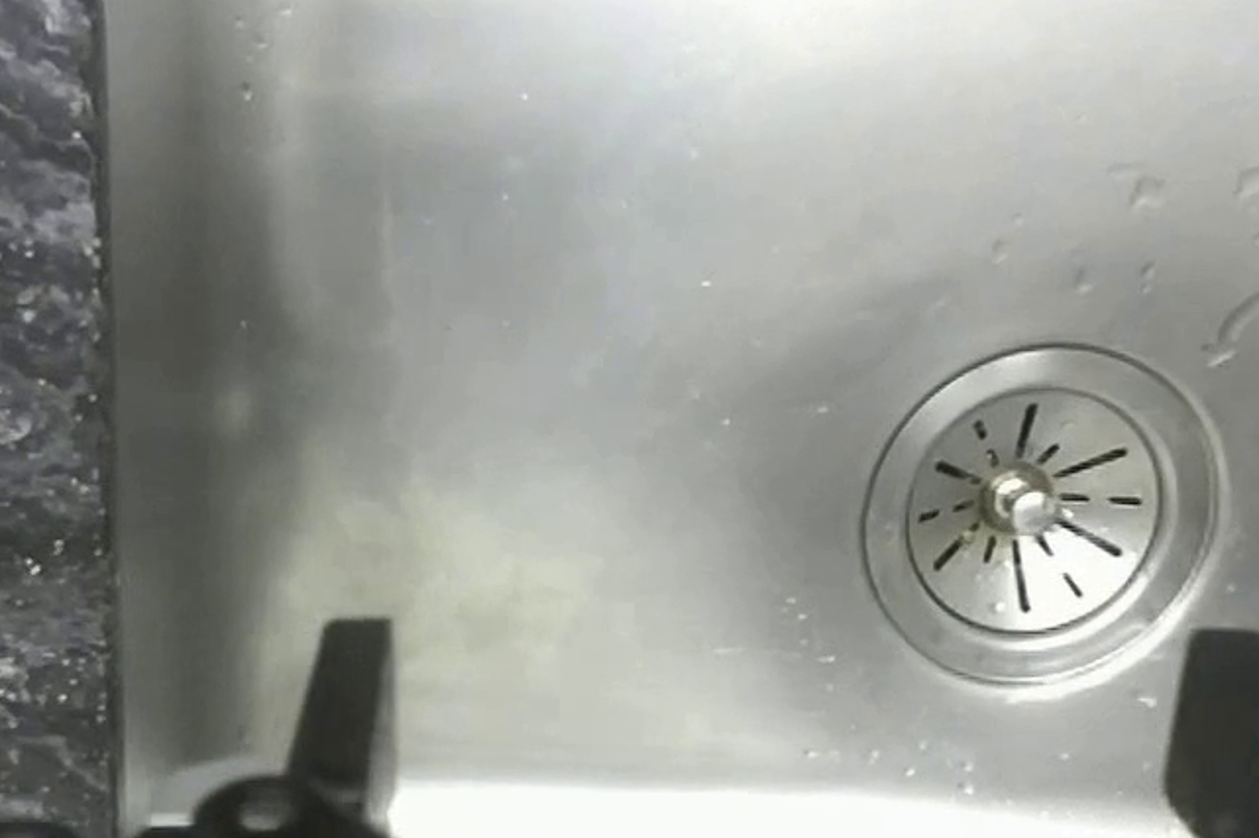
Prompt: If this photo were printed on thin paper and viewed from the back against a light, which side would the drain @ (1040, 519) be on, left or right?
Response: left

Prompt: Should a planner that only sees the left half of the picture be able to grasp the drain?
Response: no

